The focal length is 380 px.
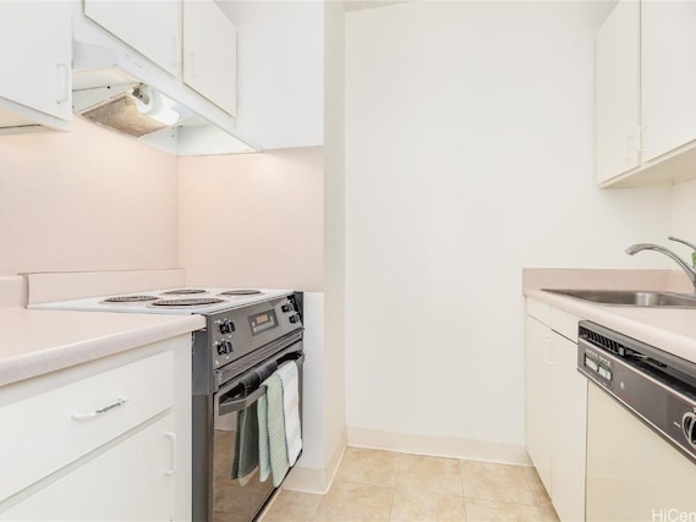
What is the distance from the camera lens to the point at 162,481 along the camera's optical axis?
980 mm

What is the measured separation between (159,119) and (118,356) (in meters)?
0.90

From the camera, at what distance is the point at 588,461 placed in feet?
3.81

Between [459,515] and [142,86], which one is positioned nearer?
[142,86]

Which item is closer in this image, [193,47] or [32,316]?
[32,316]

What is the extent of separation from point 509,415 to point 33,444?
2004 mm

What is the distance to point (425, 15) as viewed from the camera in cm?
209

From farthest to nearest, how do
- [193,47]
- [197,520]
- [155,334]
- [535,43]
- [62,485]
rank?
[535,43] > [193,47] > [197,520] > [155,334] > [62,485]

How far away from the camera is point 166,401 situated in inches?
38.8

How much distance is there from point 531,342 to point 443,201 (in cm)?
86

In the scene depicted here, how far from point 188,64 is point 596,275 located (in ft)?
6.99

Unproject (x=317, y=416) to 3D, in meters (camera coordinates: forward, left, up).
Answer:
(1.77, 0.14, -0.72)

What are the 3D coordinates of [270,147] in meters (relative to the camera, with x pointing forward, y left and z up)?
(1.86, 0.37, 0.56)

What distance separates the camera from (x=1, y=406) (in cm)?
62

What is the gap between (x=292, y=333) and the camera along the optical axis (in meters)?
1.64

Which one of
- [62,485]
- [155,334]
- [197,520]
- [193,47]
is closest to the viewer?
[62,485]

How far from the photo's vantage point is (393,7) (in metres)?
2.13

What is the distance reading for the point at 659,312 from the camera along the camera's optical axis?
1.05 metres

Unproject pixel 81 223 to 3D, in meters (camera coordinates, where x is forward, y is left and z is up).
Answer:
(1.49, 1.02, 0.15)

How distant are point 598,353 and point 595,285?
100 cm

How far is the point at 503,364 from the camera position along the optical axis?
201 centimetres

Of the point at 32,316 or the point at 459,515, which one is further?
the point at 459,515

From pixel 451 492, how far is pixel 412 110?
6.45ft
